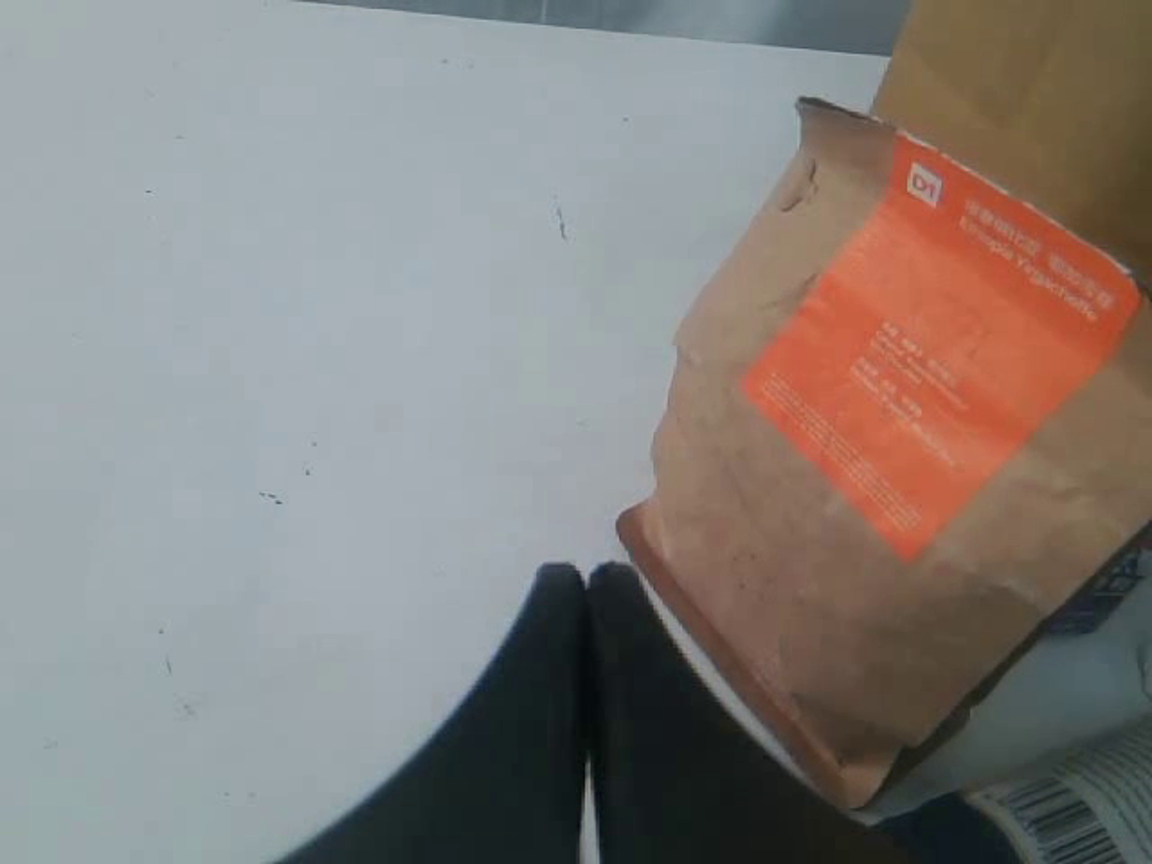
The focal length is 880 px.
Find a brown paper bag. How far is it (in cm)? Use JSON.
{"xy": [902, 449], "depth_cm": 22.8}
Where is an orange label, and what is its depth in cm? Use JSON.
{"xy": [962, 314], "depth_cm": 21.6}
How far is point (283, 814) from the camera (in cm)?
24.9
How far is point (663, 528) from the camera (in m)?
0.321
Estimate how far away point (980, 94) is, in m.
0.301
